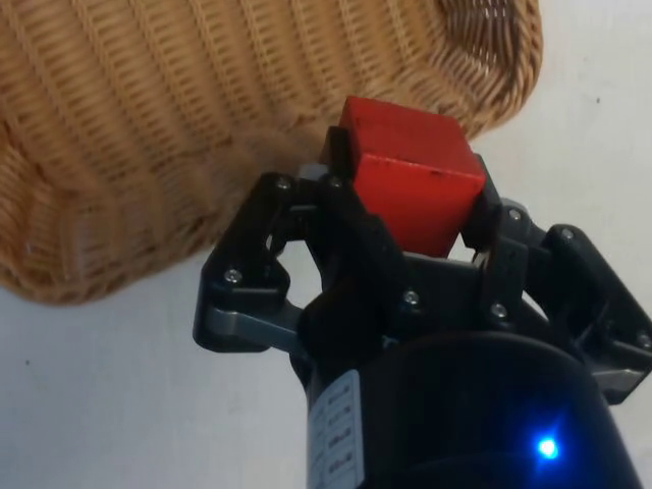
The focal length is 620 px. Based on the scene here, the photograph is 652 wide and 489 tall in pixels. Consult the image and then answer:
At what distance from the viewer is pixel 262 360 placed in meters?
0.435

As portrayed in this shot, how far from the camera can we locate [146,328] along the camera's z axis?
0.399m

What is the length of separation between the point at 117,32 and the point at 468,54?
0.189 meters

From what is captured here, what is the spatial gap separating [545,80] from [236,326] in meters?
0.318

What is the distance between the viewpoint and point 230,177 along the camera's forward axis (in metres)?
0.339

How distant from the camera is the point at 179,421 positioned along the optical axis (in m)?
0.439

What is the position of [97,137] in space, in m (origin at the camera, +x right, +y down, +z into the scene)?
(-0.123, -0.063, 0.331)

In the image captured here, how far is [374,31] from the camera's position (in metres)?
0.350

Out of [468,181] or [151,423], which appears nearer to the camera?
[468,181]

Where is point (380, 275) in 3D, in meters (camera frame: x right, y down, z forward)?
(0.012, 0.005, 0.144)

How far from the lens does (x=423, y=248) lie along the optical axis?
21.6 centimetres

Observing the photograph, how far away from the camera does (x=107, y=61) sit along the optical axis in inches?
12.51

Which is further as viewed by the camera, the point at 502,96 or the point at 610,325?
the point at 502,96

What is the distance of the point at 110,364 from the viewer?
40.3 centimetres

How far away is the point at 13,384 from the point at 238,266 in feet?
0.999

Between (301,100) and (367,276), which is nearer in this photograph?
(367,276)

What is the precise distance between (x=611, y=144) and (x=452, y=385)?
14.76 inches
